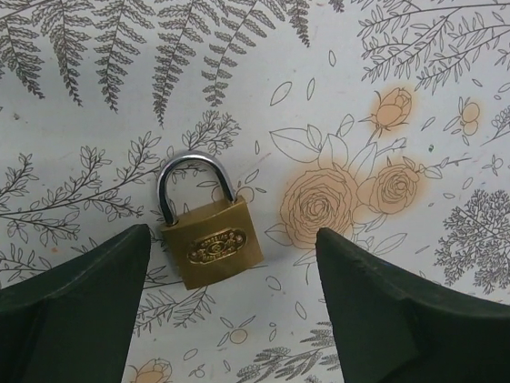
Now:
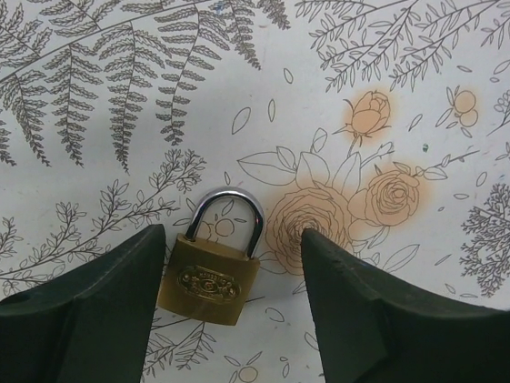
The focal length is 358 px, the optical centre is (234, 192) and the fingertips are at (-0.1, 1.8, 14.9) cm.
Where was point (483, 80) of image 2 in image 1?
[488, 96]
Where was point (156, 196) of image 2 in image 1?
[186, 154]
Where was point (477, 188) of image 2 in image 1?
[462, 191]
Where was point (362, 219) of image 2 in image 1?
[366, 205]
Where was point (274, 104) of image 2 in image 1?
[313, 83]
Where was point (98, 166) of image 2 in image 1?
[133, 115]
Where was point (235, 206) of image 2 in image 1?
[259, 176]
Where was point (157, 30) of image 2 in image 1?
out of view
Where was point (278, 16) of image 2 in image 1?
out of view
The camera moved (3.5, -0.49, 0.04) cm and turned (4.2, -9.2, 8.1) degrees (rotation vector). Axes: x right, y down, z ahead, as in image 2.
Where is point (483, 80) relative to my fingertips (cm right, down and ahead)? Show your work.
Match in image 1: (488, 96)
Lens distortion: small
Corrected for the turn = (488, 96) rotated by (-4.2, 9.2, -8.1) degrees = (562, 70)
Parallax in x = 562 - 483 = 79 px
Pixels from centre = 562 - 234 = 328 px
Depth = (focal length * move right - pixels from centre * move ahead) / parallax = (358 * 3.5 - 328 * 0.04) / 79 = (1253 - 13.12) / 79 = 1239.88 / 79 = 15.7 cm
Right of the camera: about 11.1 cm
Down from the camera: about -5.0 cm
Offset = (right, down, depth) - fingertips = (11.1, -5.0, 15.7) - (-0.1, 1.8, 14.9) = (11.2, -6.8, 0.8) cm
Between the fingers? no
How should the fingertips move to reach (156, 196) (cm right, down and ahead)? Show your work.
Match in image 1: (186, 154)
Lens distortion: small
Corrected for the turn = (186, 154) rotated by (-4.2, 9.2, -8.1) degrees = (241, 184)
Parallax in x = 241 - 156 = 85 px
Pixels from centre = 241 - 234 = 7 px
Depth = (focal length * move right - pixels from centre * move ahead) / parallax = (358 * 3.5 - 7 * 0.04) / 85 = (1253 - 0.28) / 85 = 1252.72 / 85 = 14.7 cm
Right of the camera = (x - centre x) * depth / focal length = (156 - 234) * 14.7 / 358 = -3.2 cm
Down from the camera = (y - centre y) * depth / focal length = (196 - 192) * 14.7 / 358 = 0.2 cm
Offset = (right, down, depth) - fingertips = (-3.2, 0.2, 14.7) - (-0.1, 1.8, 14.9) = (-3.1, -1.6, -0.2) cm
Between the fingers? maybe
